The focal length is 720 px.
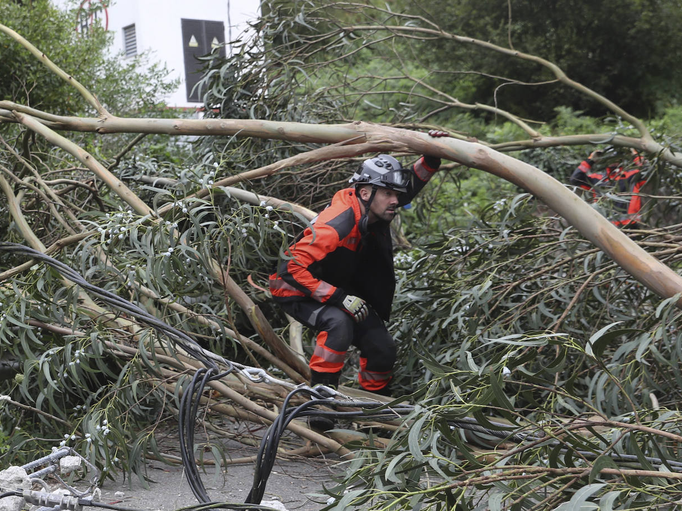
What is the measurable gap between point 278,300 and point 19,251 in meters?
1.45

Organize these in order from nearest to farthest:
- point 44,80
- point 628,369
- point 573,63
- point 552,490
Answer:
point 552,490 → point 628,369 → point 44,80 → point 573,63

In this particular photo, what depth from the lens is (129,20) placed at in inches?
661

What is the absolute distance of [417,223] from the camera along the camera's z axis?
9.09 metres

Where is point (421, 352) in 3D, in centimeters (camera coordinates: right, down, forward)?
(46, 56, 412)

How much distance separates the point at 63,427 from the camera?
12.8 feet

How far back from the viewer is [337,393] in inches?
95.6

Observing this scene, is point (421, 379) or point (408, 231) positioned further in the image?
point (408, 231)

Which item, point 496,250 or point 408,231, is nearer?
point 496,250

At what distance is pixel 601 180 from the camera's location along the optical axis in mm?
5043

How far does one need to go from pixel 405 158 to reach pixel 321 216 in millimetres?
2341

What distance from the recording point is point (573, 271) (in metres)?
4.31

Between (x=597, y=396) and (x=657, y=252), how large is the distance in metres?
1.51

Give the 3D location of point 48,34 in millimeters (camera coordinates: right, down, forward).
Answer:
(-3190, -2412, 7815)

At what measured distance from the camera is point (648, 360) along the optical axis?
387 cm

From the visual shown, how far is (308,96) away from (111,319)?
2.93 m

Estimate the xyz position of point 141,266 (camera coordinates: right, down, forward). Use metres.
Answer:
(-0.97, 0.06, 3.48)

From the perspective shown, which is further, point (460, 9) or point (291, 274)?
point (460, 9)

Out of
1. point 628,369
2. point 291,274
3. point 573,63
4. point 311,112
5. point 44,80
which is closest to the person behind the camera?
point 628,369

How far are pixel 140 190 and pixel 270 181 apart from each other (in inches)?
39.9

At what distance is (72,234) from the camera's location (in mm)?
4754

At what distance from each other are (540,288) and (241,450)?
204 centimetres

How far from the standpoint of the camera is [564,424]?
2.24 meters
